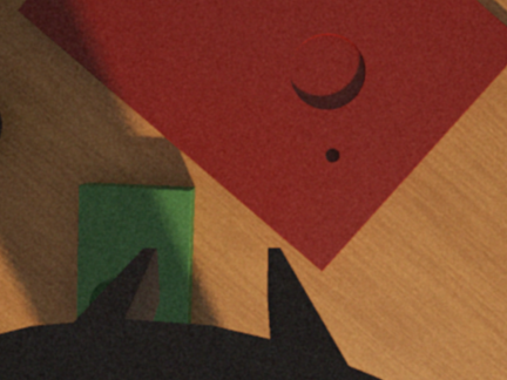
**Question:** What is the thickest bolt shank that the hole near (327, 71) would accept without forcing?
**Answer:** About 1.4 inches.

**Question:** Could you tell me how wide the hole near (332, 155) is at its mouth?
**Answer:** About 0.3 inches.

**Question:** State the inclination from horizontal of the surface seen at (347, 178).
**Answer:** About 0°.

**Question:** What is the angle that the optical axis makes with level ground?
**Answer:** About 82°.

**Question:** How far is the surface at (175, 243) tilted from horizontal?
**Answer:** About 0°.

